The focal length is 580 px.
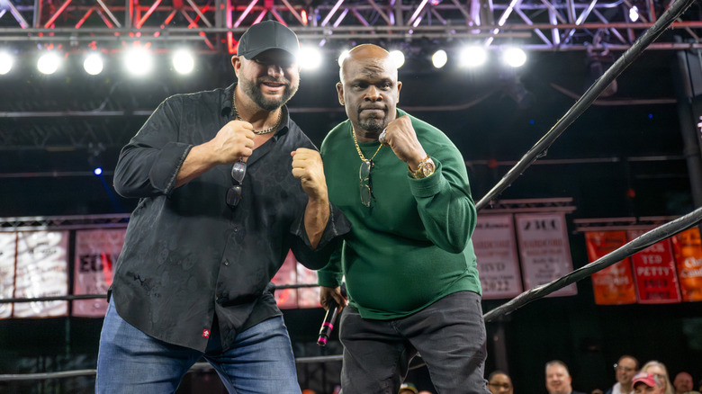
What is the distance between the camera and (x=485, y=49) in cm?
562

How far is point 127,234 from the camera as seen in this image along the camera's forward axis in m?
1.32

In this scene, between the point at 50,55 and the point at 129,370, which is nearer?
the point at 129,370

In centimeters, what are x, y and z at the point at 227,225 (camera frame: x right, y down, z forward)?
(-28, 6, 130)

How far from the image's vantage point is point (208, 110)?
55.9 inches

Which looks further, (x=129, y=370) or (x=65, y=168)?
(x=65, y=168)

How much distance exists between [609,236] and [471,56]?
4.01 m

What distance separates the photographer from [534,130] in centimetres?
845

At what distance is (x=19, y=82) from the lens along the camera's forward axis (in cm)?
641

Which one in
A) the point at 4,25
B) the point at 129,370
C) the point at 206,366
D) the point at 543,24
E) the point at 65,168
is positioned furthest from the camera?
the point at 65,168

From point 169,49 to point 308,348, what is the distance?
16.6ft

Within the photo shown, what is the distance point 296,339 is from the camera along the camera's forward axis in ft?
28.7

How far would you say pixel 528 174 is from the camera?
30.1ft

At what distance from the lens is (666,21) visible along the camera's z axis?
1165mm

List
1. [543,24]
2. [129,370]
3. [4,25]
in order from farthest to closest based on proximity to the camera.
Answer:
[4,25], [543,24], [129,370]

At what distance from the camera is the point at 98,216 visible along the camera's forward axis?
7.64 meters

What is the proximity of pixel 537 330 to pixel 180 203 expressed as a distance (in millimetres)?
8803

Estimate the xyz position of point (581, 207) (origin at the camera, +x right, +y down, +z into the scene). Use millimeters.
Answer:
(3721, 167, 9281)

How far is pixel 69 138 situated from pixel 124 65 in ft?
7.86

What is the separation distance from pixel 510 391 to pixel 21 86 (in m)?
6.09

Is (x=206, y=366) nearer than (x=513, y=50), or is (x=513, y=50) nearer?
(x=206, y=366)

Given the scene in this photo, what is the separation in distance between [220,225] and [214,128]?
0.25 metres

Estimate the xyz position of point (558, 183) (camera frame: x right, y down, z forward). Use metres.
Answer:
(3.34, -0.21, 9.26)
